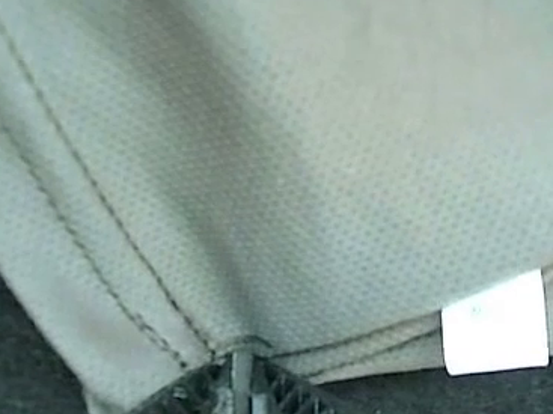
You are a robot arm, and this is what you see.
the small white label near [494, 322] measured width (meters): 0.025
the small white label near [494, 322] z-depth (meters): 0.154
